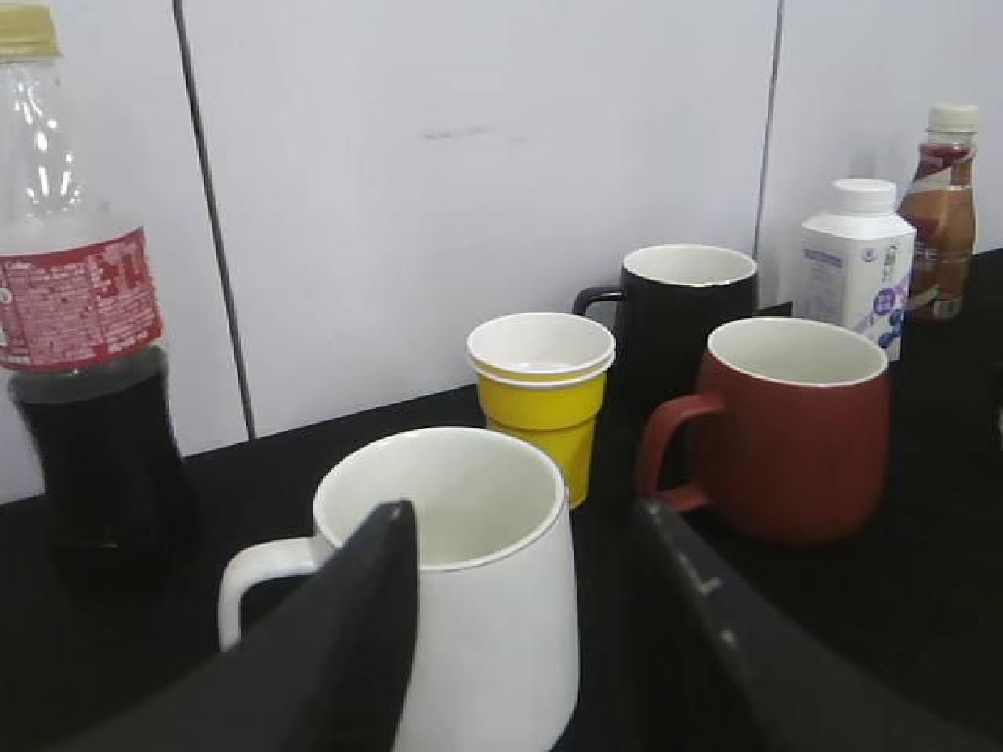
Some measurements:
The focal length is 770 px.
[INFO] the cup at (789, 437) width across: 0.101 metres
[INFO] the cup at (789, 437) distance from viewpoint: 0.341 metres
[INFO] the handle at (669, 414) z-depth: 0.352 metres
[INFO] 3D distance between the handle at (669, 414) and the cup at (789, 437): 0.052 metres
